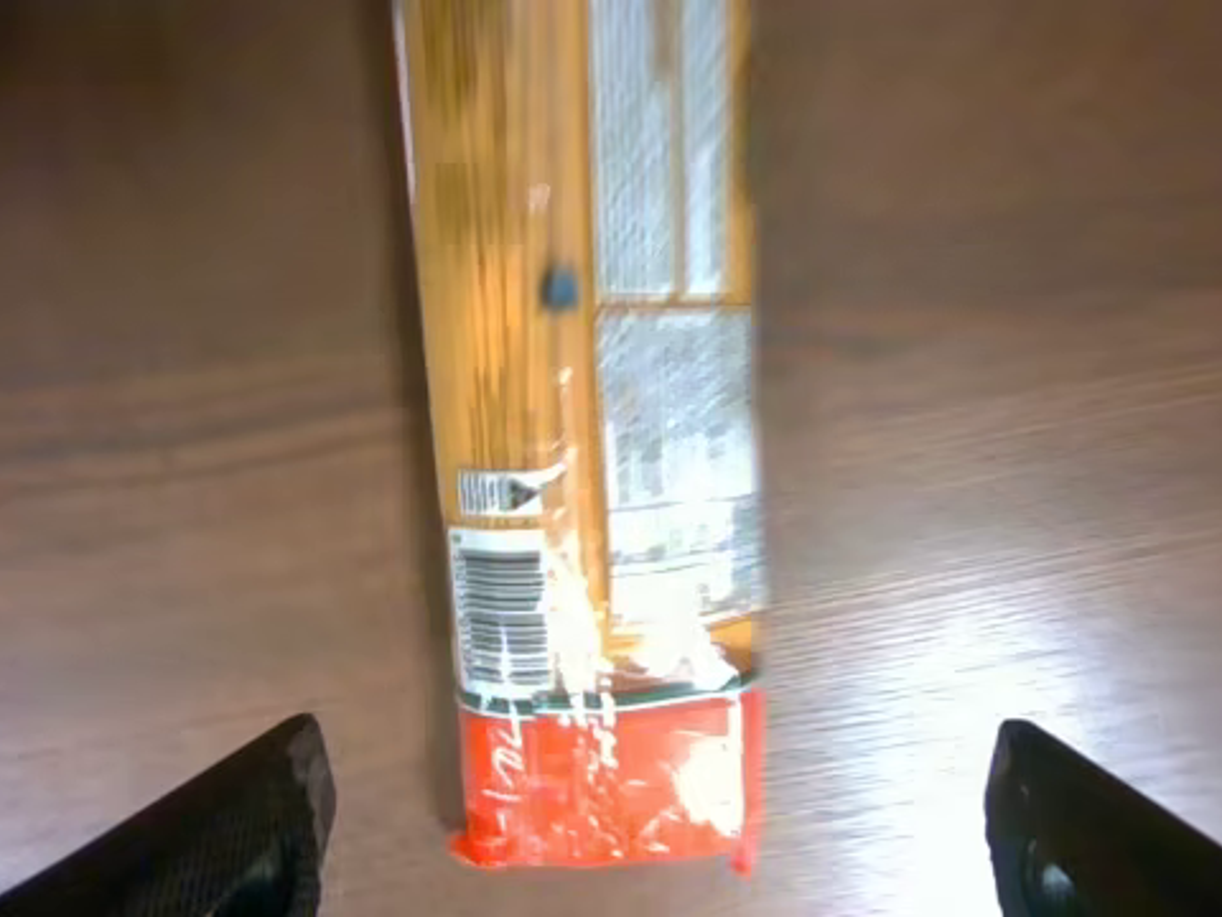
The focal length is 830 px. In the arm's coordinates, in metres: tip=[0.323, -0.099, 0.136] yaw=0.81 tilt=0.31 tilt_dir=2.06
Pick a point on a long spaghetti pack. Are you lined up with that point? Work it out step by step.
Long spaghetti pack: pixel (581, 215)
Where the gripper would land: (620, 536)
Error right in the picture ≈ -0.009 m
Error up in the picture ≈ 0.077 m
Picture right, in the arm's axes = (cos(yaw), sin(yaw)) = (cos(0.81), sin(0.81)) = (0.689, 0.724)
Picture up, in the arm's axes = (-sin(yaw), cos(yaw)) = (-0.724, 0.689)
Move = error right · picture right + error up · picture up = -0.009 · (0.689, 0.724) + 0.077 · (-0.724, 0.689) = (-0.062, 0.047) m
Goal = tip + move = (0.323, -0.099) + (-0.062, 0.047) = (0.261, -0.052) m
Distance to move = √((-0.062)² + 0.047²) = 0.078 m
Lined up (within 0.02 m)? 0.078 ≥ 0.02, so no
